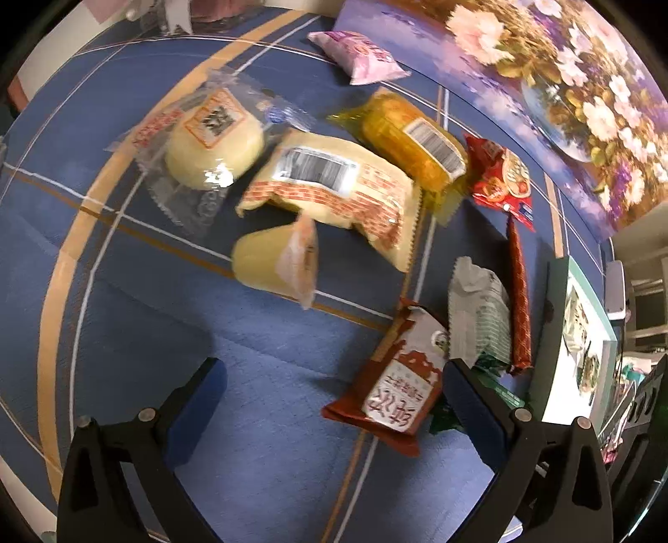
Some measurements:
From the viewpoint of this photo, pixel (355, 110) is 14.7 cm away.
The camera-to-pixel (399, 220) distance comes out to 12.5 cm.
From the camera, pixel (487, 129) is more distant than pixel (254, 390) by 10.4 cm.
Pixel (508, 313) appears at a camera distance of 14.2 cm.
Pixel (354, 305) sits 14.8 cm from the camera.
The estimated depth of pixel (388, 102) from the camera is 13.9 cm.
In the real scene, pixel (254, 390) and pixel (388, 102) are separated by 19.9 cm, point to point.
